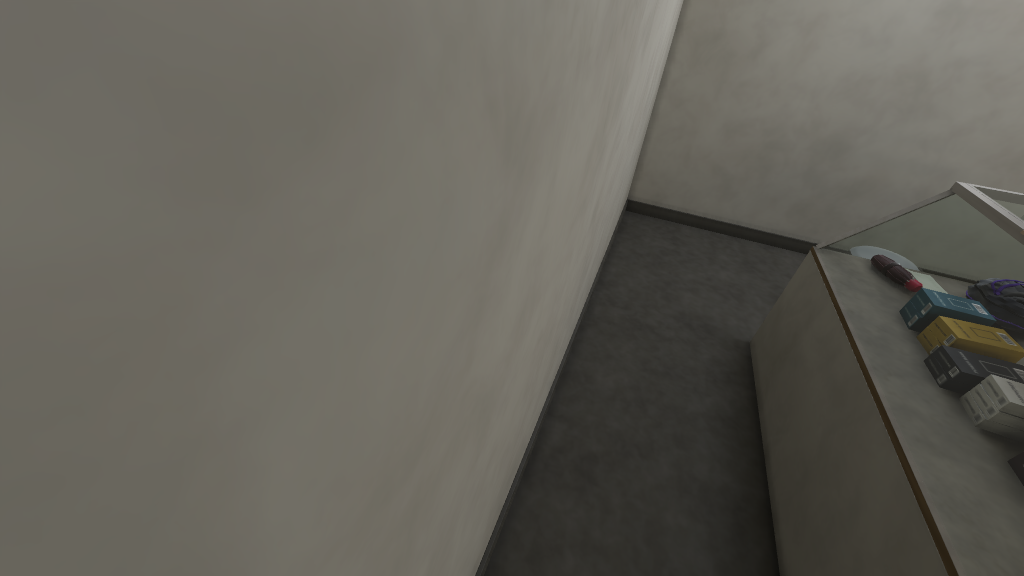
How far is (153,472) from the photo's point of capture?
4.41 inches

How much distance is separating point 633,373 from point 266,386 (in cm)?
151.4

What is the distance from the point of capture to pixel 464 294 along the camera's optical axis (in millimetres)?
303

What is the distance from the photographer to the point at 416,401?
276 mm

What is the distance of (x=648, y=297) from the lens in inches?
75.12

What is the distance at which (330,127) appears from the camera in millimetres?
135

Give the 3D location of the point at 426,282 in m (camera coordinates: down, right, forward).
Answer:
(-0.003, -0.052, 0.237)

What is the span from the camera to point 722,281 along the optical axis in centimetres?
207.2

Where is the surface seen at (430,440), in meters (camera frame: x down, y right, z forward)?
(0.129, -0.069, 0.329)

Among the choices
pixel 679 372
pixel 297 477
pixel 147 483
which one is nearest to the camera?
pixel 147 483

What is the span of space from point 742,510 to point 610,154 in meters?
1.09

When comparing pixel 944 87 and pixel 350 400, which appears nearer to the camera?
pixel 350 400

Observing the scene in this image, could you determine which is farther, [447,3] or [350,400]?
[350,400]

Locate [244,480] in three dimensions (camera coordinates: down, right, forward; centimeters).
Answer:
(7.2, -10.0, 14.6)

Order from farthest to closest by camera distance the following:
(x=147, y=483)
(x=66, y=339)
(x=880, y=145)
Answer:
(x=880, y=145) > (x=147, y=483) > (x=66, y=339)

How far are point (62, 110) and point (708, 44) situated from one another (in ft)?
8.36

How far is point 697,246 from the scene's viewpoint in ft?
7.70

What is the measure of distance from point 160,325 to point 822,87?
266.6 centimetres

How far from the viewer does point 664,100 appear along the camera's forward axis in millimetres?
2226

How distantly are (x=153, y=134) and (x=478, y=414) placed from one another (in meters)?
0.42

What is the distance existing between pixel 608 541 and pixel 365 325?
113.0cm

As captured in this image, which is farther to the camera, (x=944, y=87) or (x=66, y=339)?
(x=944, y=87)

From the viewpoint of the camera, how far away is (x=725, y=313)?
185.9cm
